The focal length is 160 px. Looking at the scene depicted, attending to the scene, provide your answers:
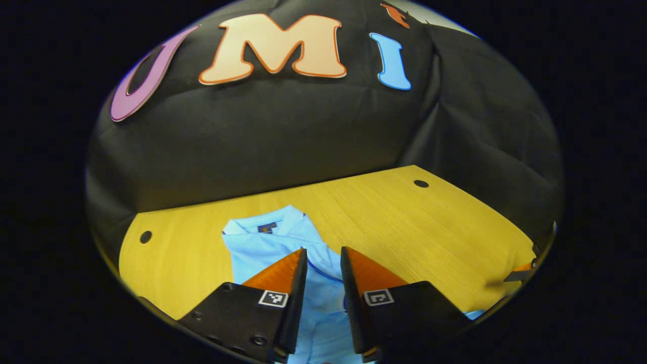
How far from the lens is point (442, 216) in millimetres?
310

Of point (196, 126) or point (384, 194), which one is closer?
point (196, 126)

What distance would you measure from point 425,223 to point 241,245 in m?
0.373

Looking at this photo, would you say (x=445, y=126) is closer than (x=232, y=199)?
No

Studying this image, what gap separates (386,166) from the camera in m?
0.545

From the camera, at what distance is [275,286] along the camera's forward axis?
3.15 inches

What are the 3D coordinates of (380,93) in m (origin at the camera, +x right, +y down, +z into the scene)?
(0.170, -0.310, 0.387)

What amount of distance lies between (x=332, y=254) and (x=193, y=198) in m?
0.379

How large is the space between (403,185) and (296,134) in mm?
348

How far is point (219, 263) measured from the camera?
0.658ft

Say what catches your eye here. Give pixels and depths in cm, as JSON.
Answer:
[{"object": "light blue shirt", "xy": [275, 242], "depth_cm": 26.2}, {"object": "yellow wooden table", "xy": [404, 222], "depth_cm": 30.3}]

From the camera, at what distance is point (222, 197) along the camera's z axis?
365 mm

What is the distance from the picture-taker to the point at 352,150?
45.7 centimetres

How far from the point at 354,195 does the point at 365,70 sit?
40.7cm

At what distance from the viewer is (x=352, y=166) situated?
0.488 metres

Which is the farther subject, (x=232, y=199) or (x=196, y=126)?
(x=232, y=199)

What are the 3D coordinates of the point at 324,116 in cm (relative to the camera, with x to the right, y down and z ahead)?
(0.3, -19.5, 36.5)

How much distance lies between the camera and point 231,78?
0.743 feet
